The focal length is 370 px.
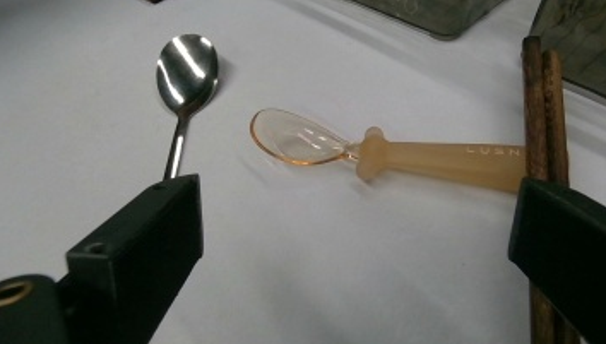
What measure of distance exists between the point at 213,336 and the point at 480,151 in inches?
4.72

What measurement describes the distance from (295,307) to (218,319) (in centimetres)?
2.8

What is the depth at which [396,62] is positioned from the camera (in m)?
0.206

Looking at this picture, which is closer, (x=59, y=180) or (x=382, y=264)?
(x=382, y=264)

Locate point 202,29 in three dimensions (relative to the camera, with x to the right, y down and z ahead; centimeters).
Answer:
(-6.9, -9.9, 25.8)

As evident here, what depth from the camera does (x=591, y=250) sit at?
0.225 feet

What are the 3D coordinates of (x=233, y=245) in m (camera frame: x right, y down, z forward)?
(-0.028, 0.029, 0.151)

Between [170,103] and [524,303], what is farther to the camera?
[170,103]

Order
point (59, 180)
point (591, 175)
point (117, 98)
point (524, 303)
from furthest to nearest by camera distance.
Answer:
point (117, 98) → point (59, 180) → point (591, 175) → point (524, 303)

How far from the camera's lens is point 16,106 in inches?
9.23

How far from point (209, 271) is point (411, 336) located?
3.04 inches

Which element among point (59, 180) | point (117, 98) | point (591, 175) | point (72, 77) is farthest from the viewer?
point (72, 77)

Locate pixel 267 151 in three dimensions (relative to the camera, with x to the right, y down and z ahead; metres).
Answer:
(-0.017, -0.010, 0.179)

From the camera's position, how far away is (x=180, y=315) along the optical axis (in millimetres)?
137

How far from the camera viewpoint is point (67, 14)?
0.304 metres

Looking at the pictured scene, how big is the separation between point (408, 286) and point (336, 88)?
0.368 ft

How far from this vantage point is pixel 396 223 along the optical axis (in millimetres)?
146

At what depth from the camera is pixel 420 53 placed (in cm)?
20.7

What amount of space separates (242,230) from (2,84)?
216mm

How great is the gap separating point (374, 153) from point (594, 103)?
11.0 cm

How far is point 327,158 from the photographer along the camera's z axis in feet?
0.556

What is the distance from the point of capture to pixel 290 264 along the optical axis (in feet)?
0.469

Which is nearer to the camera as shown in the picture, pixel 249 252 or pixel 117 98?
pixel 249 252
